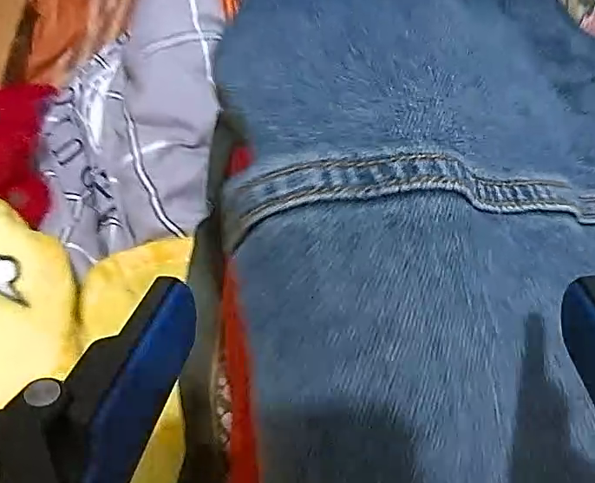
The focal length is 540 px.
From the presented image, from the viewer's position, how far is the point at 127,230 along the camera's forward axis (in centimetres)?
36.8

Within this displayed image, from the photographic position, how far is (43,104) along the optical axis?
1.398ft

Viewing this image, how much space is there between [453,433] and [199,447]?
0.578 feet

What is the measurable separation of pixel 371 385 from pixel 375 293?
0.02 metres

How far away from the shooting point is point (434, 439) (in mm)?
122

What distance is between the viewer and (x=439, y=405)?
0.12 metres

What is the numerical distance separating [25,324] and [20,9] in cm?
41.9

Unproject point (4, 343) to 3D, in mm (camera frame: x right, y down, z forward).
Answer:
(-158, 61, 252)

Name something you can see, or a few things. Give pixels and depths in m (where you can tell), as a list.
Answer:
- grey striped cloth [168,70]: 0.371 m
- folded blue denim garment [420,105]

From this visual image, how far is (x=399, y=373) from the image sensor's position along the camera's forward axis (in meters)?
0.13

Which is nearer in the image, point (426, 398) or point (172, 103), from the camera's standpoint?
point (426, 398)

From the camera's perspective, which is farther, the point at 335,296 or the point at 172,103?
the point at 172,103

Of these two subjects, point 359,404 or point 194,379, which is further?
point 194,379

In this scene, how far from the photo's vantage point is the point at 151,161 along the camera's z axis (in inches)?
14.31

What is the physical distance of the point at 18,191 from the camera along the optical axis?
0.36m

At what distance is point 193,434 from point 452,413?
0.586 ft

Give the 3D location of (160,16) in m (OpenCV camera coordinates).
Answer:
(-0.114, -0.174, 0.388)

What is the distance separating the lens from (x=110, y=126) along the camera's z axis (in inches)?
15.97
